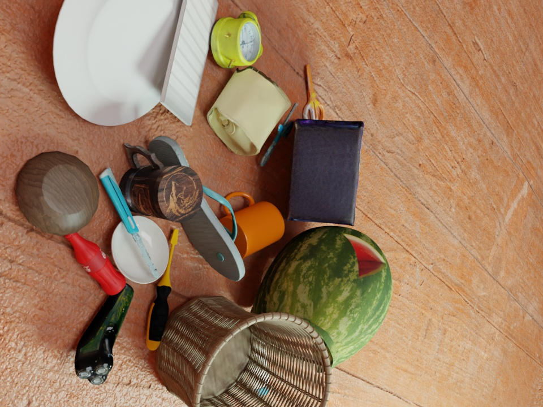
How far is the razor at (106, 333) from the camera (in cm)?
75.9
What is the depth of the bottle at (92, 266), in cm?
74.6
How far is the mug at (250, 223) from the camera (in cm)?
91.8
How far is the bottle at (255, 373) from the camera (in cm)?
97.6
